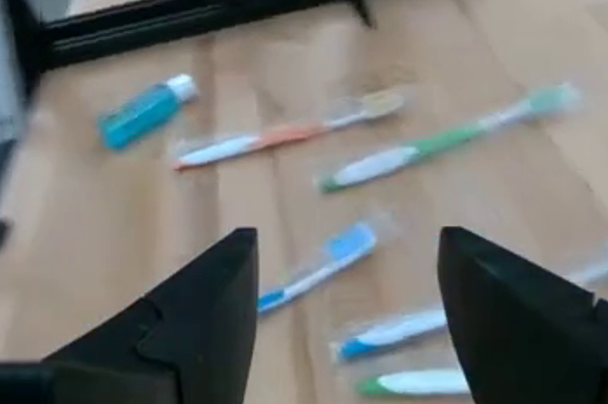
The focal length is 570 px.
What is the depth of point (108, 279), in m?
0.37
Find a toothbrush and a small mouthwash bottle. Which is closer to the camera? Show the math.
Toothbrush: at (556, 98), depth ≈ 41.2 cm
Small mouthwash bottle: at (154, 107), depth ≈ 47.4 cm
Compare the depths: 41.2 < 47.4
Closer: toothbrush
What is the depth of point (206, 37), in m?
0.57
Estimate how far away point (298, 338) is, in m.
0.31
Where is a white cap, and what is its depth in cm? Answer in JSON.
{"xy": [180, 86], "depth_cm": 48.9}
